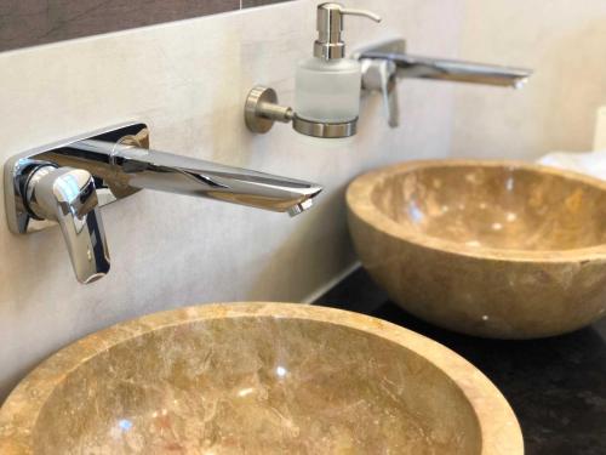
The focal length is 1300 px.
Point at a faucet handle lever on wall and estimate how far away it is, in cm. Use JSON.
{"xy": [72, 215], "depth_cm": 104.8}
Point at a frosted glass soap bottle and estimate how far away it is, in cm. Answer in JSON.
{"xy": [327, 90], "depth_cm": 127.0}
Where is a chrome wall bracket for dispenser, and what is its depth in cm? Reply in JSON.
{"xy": [274, 112], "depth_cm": 131.8}
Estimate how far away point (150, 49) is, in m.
1.175
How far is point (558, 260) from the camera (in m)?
1.307
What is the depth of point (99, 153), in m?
1.131
